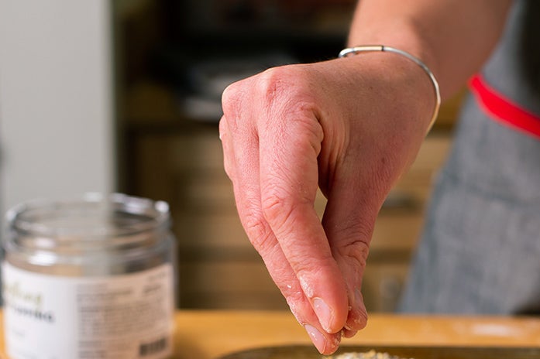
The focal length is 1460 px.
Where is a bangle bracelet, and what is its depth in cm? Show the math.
Location: (404, 55)
Edges: (345, 47), (440, 94)
Size in the image = sqrt((440 - 345)^2 + (94 - 47)^2) = 106 px
True size: about 4.8 cm
Depth = focal length * true size / size in the image = 1460 * 4.8 / 106 = 66.1 cm
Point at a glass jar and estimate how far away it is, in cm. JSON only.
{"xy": [89, 288], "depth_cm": 68.9}
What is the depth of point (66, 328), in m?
0.696
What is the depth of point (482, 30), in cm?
78.0
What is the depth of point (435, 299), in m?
0.950
